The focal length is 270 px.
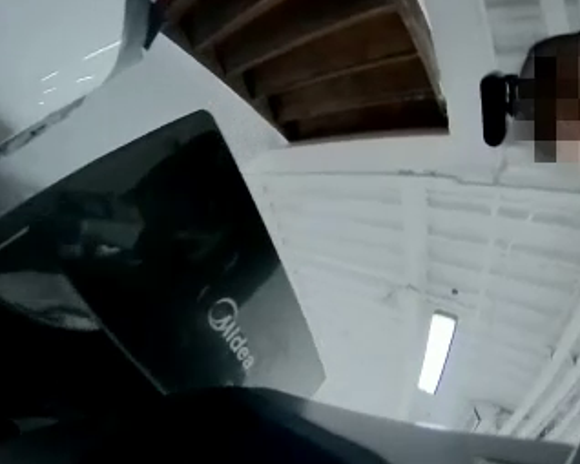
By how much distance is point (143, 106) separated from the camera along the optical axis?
1.485m

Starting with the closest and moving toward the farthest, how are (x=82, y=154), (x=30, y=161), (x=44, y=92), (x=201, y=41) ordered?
(x=44, y=92)
(x=30, y=161)
(x=82, y=154)
(x=201, y=41)

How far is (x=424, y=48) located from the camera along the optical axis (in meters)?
1.145

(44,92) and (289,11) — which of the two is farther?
(289,11)

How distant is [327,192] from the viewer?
2.721 m

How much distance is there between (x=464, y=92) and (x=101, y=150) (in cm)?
198.3

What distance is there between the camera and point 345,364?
4.498 metres

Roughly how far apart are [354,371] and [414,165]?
12.770 ft

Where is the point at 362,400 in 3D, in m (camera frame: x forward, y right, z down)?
(4.952, 1.546, 3.273)

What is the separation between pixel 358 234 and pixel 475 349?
166.3 cm

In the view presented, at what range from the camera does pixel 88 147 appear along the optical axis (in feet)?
4.256

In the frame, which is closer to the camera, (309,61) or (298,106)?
(309,61)

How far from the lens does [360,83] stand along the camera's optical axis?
162.0 cm

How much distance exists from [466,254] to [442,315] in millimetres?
516

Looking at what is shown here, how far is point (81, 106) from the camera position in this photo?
1.214 meters

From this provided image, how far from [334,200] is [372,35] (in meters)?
1.612

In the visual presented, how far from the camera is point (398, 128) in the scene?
177.5 cm

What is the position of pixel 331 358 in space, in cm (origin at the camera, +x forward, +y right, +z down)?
(475.8, 80.5, 226.8)

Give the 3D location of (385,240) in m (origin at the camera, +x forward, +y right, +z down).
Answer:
(2.608, 0.899, 0.069)

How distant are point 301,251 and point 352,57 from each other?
246.5 cm

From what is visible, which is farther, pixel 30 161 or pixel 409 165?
pixel 409 165

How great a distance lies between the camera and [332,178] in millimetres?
2213

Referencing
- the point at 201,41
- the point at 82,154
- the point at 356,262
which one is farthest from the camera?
the point at 356,262
